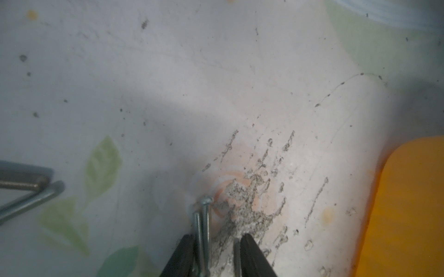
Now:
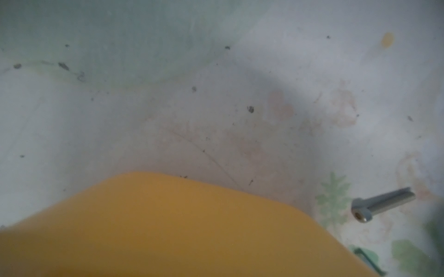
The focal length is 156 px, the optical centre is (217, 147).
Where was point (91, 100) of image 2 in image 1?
[387, 96]
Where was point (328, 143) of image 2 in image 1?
out of view
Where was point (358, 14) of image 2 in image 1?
out of view
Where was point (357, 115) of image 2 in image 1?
out of view
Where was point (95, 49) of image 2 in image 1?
[392, 72]
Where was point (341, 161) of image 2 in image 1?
out of view
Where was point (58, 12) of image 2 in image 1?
[384, 54]
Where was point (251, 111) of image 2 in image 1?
out of view
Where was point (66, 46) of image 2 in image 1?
[383, 68]
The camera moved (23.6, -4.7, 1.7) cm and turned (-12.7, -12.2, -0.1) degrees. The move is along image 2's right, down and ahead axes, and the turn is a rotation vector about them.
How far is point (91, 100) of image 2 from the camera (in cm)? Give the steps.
In image 1: (387, 96)
Lens distortion: small
Corrected for the turn = (387, 96) rotated by (12.7, 12.2, 0.1) degrees = (520, 25)
Disparity in x = 520 - 91 = 429 px
Pixels from centre = 520 - 217 = 303 px
Depth = (focal length * move right - pixels from centre * move ahead) / disparity = (156 * 23.6 - 303 * 1.7) / 429 = (3681.6 - 515.1) / 429 = 3166.5 / 429 = 7.4 cm
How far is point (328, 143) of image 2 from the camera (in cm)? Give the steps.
In image 1: out of view, so can't triangulate
Depth by eye: about 8.4 cm
